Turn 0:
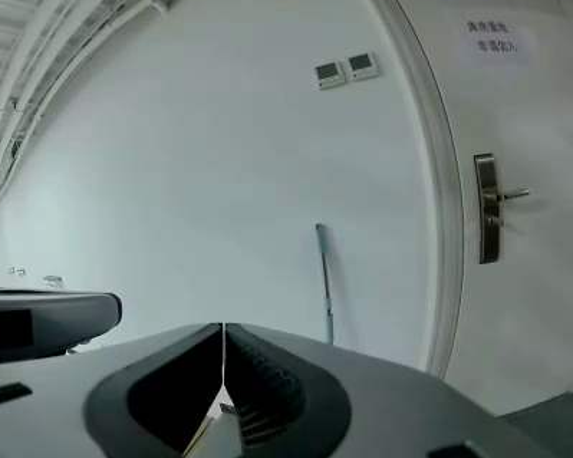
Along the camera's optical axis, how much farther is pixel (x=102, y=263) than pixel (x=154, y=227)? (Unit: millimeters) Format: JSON {"answer_mm": 157}
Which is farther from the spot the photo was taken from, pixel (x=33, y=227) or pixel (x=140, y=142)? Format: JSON {"answer": "pixel (x=33, y=227)"}
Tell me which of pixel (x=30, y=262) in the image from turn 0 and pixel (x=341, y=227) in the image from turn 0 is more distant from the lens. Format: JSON {"answer": "pixel (x=30, y=262) in the image from turn 0"}
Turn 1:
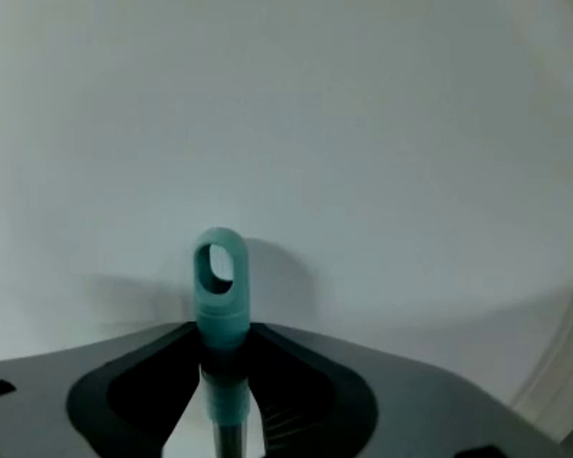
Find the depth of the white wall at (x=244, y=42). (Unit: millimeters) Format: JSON {"answer_mm": 68}
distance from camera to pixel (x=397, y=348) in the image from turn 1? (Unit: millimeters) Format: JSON {"answer_mm": 112}
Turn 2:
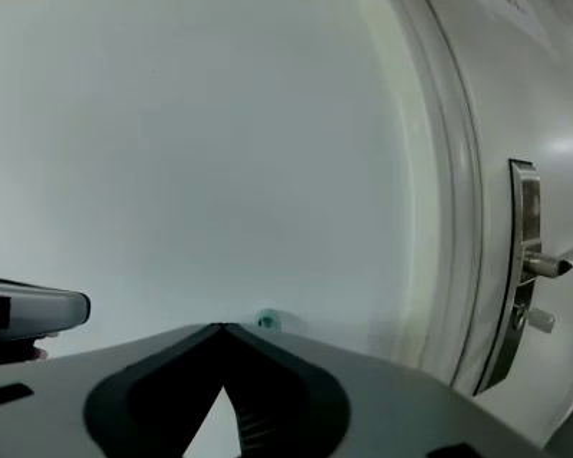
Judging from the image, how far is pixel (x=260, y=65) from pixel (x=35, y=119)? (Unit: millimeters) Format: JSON {"answer_mm": 283}
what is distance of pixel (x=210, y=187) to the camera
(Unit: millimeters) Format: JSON {"answer_mm": 177}
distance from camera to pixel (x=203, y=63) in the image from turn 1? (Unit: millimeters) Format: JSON {"answer_mm": 69}
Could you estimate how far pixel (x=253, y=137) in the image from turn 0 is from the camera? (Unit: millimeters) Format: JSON {"answer_mm": 737}
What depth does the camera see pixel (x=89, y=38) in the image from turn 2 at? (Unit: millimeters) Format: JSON {"answer_mm": 131}
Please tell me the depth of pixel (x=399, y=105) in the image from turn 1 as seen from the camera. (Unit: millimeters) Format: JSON {"answer_mm": 80}
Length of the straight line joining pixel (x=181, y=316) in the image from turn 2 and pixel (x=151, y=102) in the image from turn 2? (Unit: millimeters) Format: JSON {"answer_mm": 212}
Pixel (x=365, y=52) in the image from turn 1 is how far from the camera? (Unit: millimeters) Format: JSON {"answer_mm": 73}
